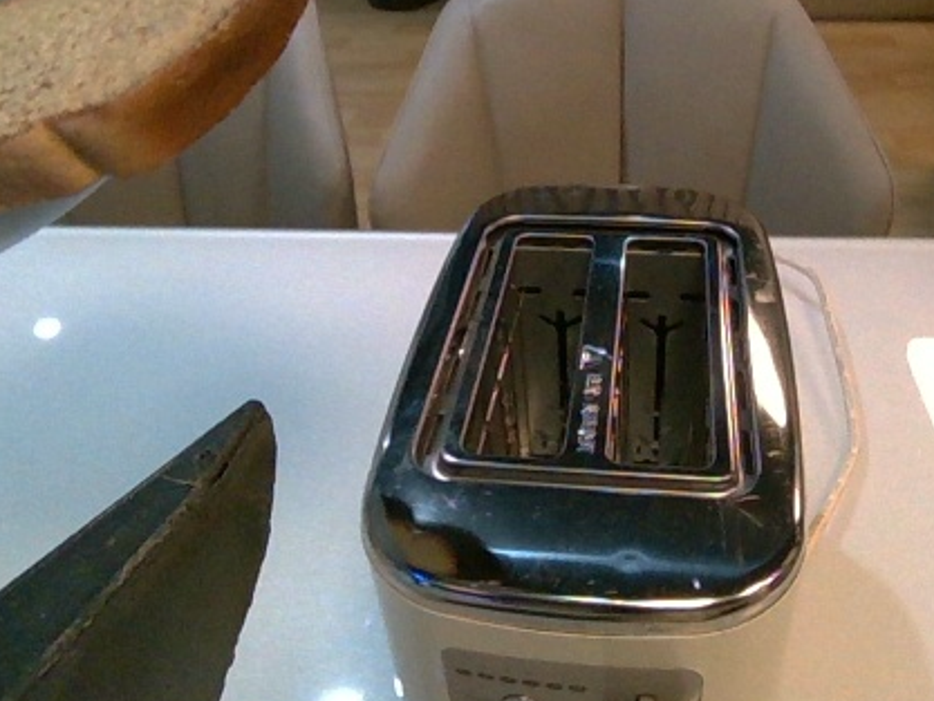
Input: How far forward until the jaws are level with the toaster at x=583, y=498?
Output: 13.5 cm.
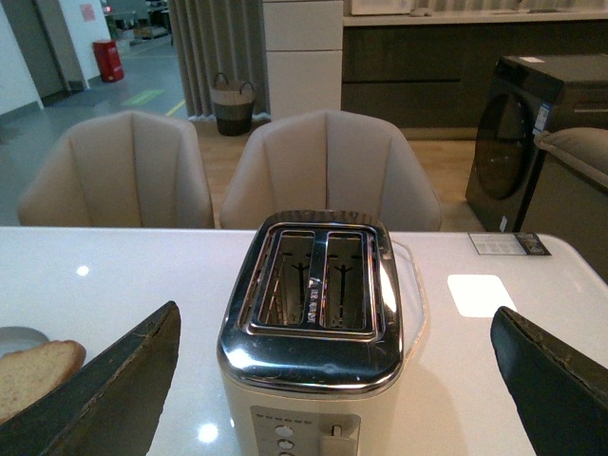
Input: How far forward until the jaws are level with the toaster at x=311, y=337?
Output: 14.1 cm.
